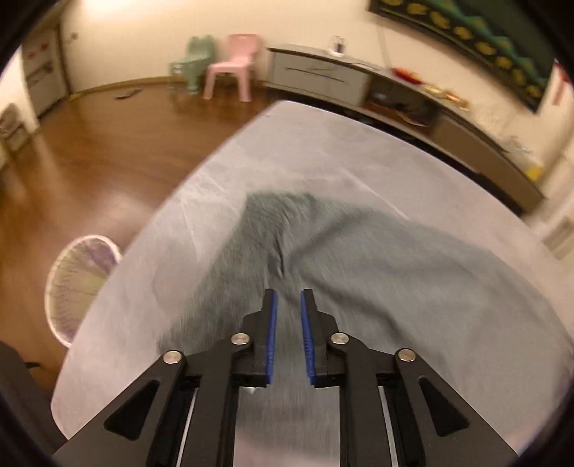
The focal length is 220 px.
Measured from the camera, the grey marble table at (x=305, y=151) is 31.2 cm away.
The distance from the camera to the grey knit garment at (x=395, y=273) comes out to 19.9 cm.
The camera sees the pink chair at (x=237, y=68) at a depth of 119.9 cm.
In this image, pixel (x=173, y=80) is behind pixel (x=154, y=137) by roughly 53.3 cm.
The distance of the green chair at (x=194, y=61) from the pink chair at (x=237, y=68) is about 45.3 cm.
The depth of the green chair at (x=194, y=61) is 124.0 cm.
